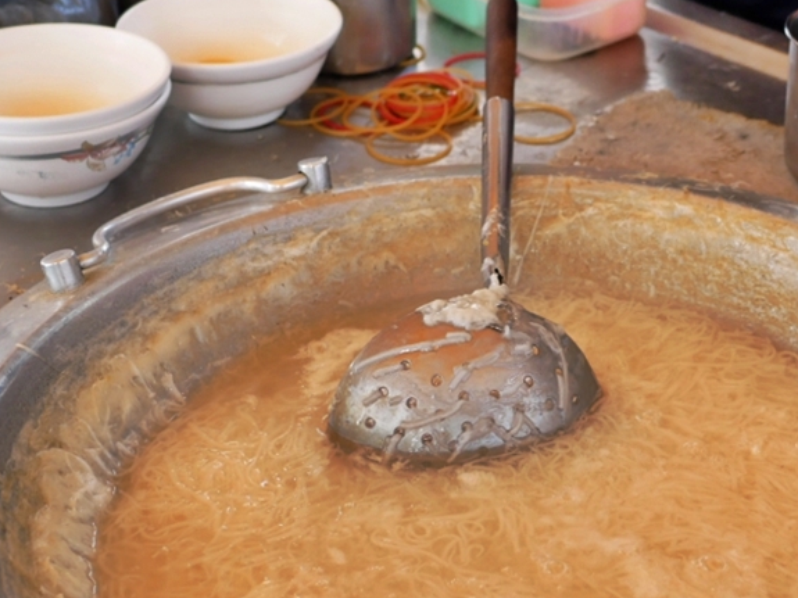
**Question:** Who's closer to the camera, the metal ladle at x=471, y=336 or the white ceramic bowl at x=40, y=78?
A. the white ceramic bowl
B. the metal ladle
**Answer:** B

